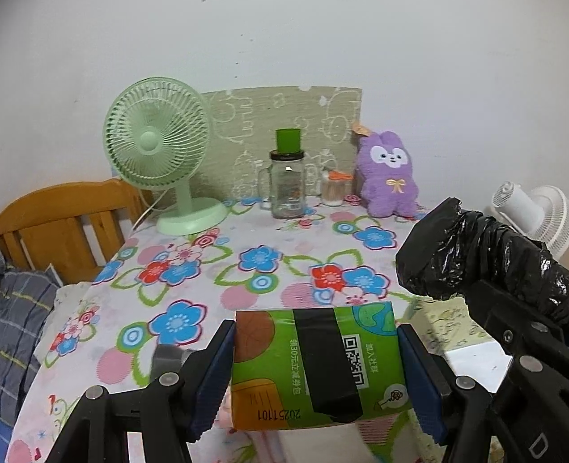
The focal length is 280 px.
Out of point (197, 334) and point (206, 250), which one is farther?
point (206, 250)

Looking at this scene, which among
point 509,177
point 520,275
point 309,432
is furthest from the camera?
point 509,177

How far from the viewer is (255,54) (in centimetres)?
55.5

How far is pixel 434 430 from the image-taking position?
0.06 meters

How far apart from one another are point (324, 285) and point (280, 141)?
0.30 m

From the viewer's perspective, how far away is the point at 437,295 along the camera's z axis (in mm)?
120

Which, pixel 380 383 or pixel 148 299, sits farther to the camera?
pixel 148 299

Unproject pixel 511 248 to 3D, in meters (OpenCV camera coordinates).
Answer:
(0.099, 0.006, 0.092)

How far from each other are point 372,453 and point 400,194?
50.7cm

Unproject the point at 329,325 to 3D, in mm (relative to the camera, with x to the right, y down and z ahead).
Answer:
(18, 38, 108)

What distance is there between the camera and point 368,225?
0.55 metres

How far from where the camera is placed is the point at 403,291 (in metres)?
0.36

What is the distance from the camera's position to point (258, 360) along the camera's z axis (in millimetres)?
98

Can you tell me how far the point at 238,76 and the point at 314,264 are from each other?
47.7 cm

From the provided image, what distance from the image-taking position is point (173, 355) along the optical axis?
21.3 centimetres

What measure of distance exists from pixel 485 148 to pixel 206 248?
0.80m

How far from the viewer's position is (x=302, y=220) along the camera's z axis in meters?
0.58

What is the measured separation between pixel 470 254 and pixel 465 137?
0.73m

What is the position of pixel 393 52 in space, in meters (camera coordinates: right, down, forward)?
(0.253, -0.453, 0.541)

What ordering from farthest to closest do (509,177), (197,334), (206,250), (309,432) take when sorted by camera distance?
(509,177) > (206,250) > (197,334) > (309,432)

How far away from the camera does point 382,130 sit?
0.64m

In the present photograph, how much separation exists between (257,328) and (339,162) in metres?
0.63

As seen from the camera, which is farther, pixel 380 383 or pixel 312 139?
pixel 312 139
